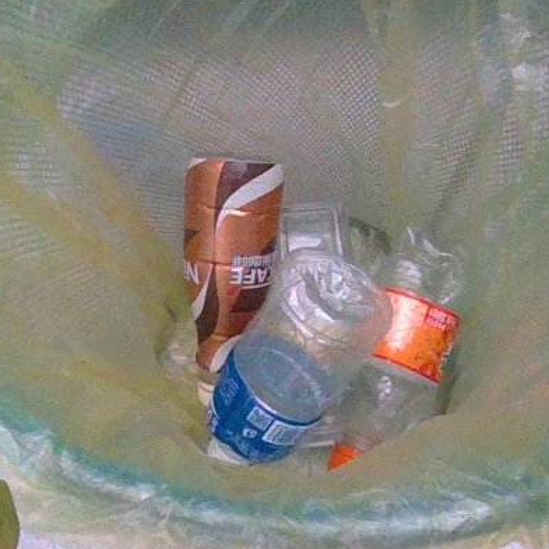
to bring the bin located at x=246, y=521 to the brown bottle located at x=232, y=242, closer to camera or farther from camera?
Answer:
farther
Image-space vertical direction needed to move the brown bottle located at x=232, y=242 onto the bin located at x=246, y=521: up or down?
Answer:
down
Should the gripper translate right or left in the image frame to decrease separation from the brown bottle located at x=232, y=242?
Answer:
left
